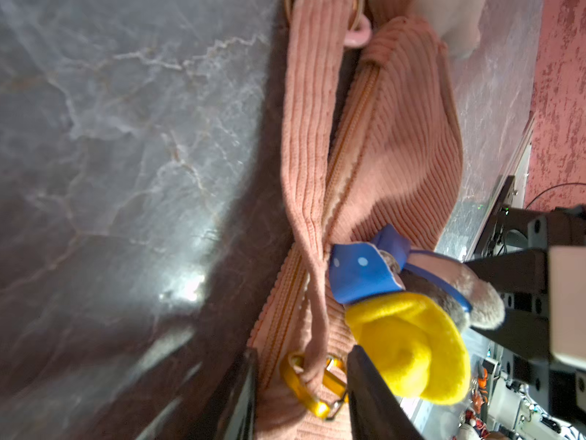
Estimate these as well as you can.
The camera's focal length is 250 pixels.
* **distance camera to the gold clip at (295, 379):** 0.096 m
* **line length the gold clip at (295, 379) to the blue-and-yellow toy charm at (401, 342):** 0.047 m
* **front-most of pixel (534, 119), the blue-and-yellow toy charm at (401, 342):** The blue-and-yellow toy charm at (401, 342)
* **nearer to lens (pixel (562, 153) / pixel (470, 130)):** Pixel (470, 130)
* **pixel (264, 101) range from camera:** 0.095 m
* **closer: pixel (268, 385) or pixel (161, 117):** Pixel (161, 117)
